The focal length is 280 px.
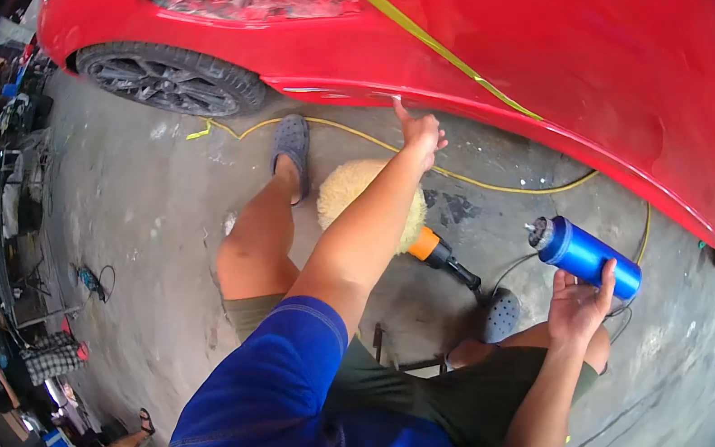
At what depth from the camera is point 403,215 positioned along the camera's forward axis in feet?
1.35

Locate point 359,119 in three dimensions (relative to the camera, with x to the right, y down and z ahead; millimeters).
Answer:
(3, -326, 832)

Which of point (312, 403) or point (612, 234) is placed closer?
point (312, 403)

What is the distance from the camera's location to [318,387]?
8.27 inches

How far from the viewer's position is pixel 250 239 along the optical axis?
0.42 meters

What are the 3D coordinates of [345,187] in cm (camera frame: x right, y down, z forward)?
(-2.6, -7.5, 58.6)

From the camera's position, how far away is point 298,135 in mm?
798

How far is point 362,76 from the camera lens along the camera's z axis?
52.2cm

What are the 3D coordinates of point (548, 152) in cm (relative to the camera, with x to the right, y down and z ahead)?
(56.9, -22.1, 67.3)

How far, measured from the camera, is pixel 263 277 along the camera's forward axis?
384 mm

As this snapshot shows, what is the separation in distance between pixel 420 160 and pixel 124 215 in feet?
4.61

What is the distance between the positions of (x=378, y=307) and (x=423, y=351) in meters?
0.21

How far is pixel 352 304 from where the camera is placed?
1.066 ft

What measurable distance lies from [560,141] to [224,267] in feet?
2.68

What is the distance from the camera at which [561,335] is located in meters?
0.28

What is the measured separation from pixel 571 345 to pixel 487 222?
498 mm

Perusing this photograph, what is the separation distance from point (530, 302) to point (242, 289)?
2.560ft

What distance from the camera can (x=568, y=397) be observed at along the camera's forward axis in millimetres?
254

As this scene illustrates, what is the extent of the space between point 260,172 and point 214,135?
0.899 feet
